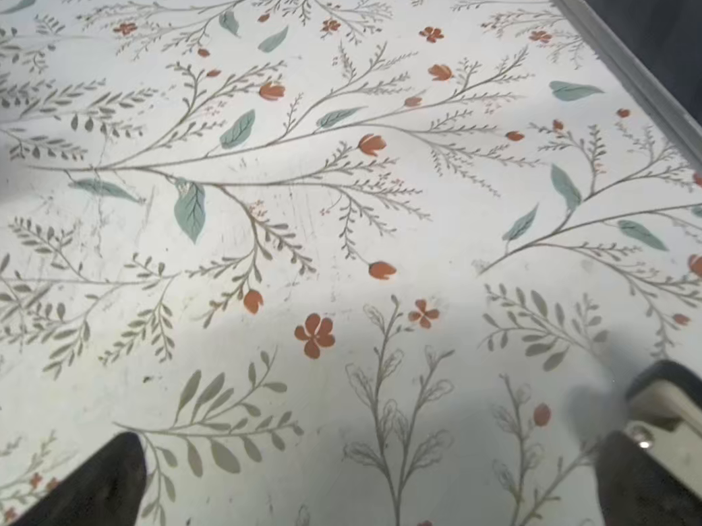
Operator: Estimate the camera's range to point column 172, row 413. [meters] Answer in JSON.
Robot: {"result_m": 0.180}
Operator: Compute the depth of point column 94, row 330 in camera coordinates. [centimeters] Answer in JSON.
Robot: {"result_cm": 19.8}
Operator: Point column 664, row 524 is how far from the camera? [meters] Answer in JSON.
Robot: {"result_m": 0.083}
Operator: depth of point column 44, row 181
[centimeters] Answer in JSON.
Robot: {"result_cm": 23.9}
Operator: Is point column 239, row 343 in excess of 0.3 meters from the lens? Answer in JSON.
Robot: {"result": false}
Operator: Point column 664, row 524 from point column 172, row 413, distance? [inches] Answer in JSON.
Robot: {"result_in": 6.1}
